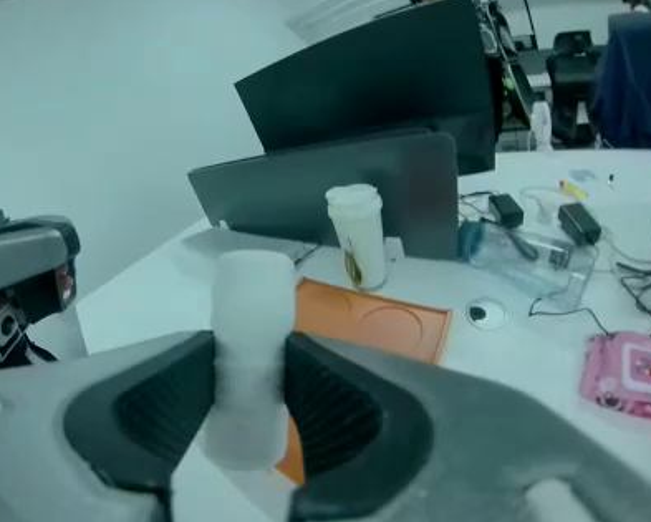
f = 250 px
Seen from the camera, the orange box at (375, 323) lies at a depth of 0.367 m.
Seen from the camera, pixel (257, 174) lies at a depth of 0.604 m.
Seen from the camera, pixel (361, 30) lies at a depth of 0.397 m.
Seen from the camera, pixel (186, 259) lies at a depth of 0.743 m.
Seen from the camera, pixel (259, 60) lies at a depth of 1.942 m.
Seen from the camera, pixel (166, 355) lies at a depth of 0.073 m.
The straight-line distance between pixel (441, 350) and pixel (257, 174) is 0.544 m.
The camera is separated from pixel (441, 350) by 0.304 m.
